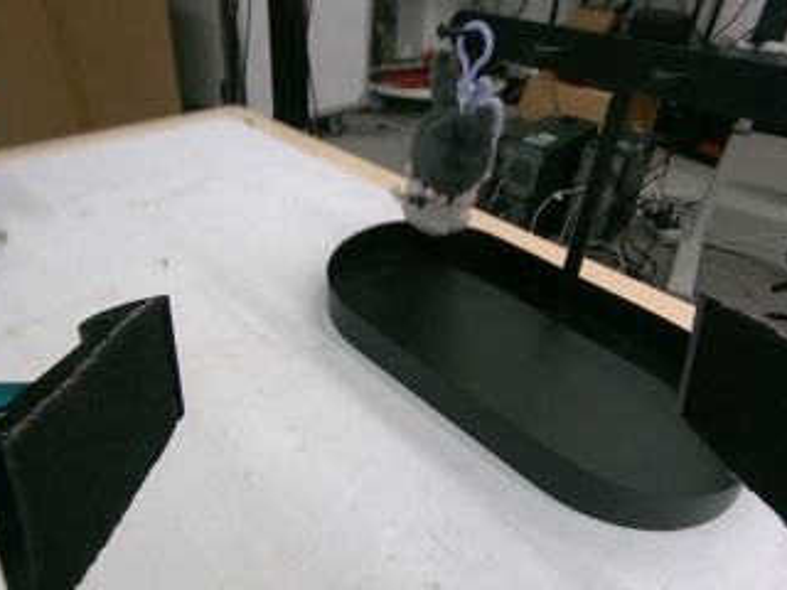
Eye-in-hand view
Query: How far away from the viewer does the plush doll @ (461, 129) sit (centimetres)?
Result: Approximately 36.0 centimetres.
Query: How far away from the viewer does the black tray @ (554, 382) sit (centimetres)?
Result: Approximately 34.3 centimetres.
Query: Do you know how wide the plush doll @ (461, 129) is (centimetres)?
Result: Approximately 5.7 centimetres.
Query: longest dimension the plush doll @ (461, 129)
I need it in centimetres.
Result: Approximately 12.3 centimetres.
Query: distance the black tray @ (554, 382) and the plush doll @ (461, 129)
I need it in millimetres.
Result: Approximately 178 millimetres.
